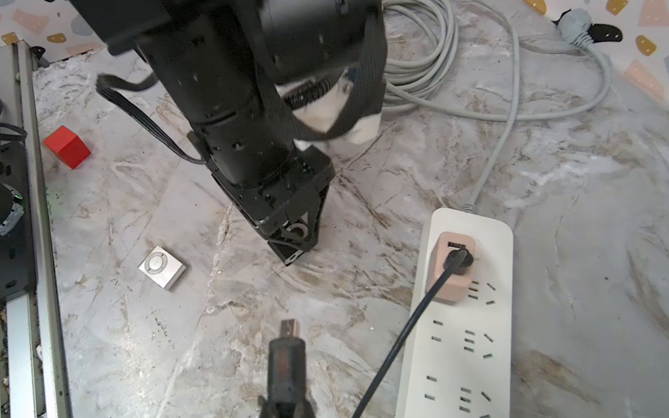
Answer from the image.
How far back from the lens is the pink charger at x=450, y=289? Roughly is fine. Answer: 0.27 m
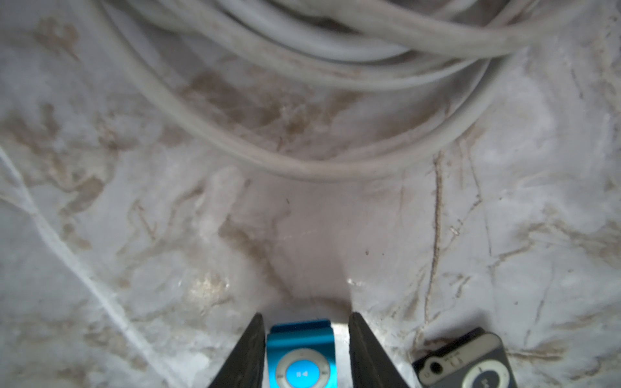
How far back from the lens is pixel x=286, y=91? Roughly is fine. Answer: 0.08 m
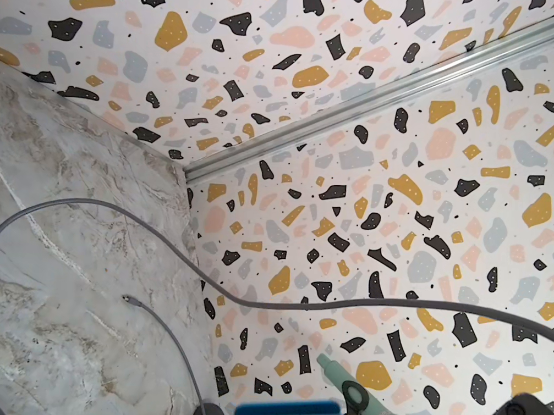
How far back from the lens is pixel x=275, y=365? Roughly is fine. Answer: 0.75 m
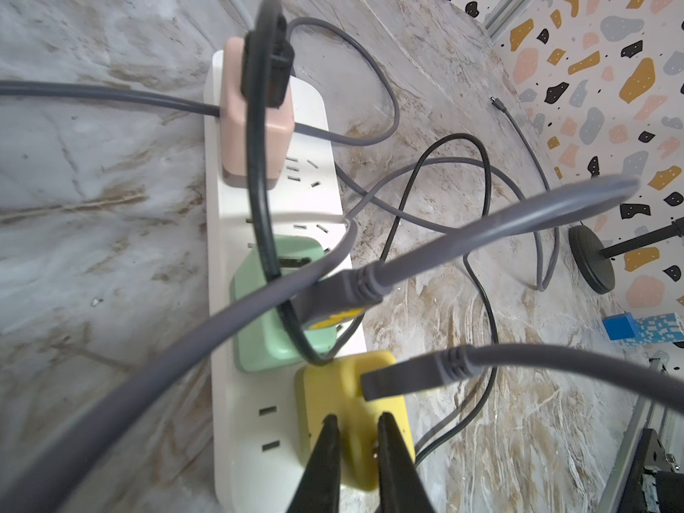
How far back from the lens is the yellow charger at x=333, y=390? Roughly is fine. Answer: 0.10 m
